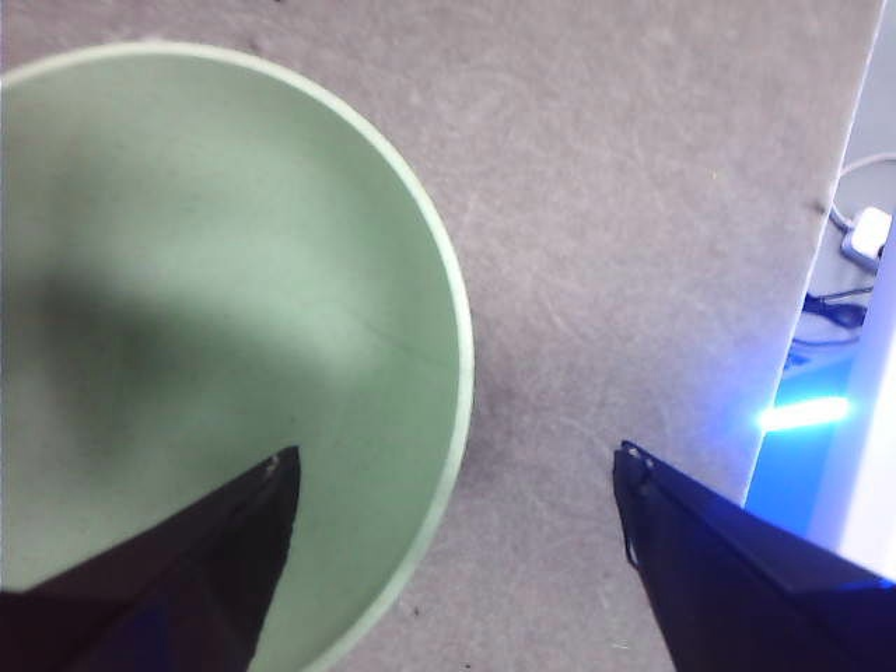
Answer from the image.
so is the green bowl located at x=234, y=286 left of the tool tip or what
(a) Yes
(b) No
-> (a)
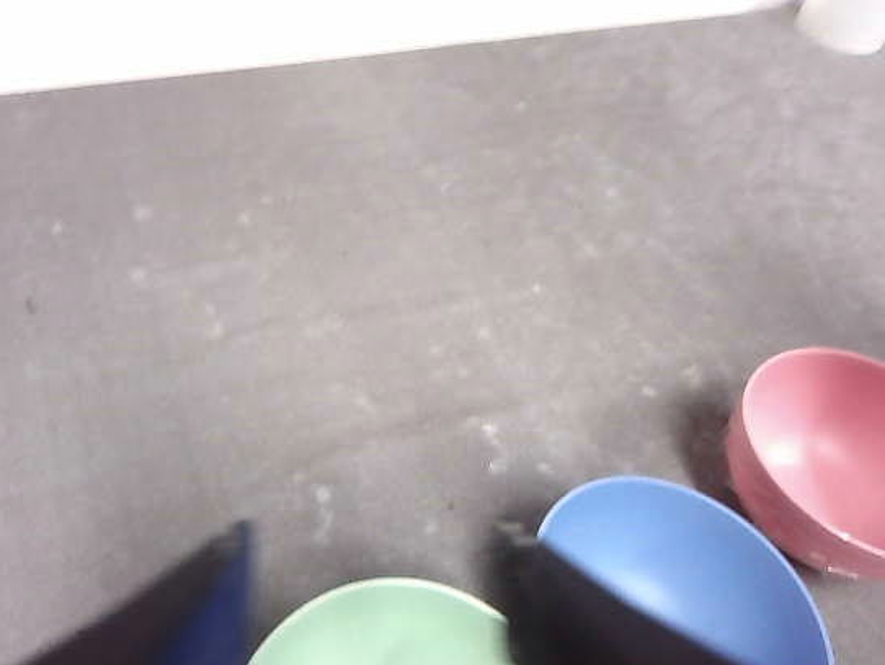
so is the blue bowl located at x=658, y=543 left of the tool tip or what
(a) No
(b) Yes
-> (a)
